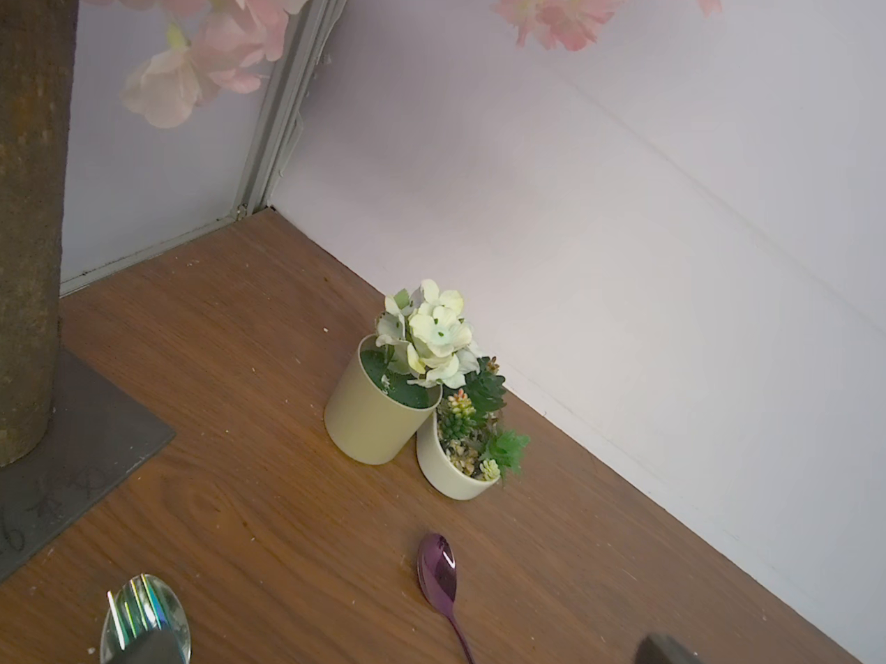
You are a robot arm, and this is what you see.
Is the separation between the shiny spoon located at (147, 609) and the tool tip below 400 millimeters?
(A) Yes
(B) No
(A) Yes
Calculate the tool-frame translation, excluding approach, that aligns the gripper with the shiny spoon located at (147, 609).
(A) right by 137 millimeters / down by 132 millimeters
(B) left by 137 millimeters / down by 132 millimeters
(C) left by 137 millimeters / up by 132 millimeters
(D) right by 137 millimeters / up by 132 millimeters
(B) left by 137 millimeters / down by 132 millimeters
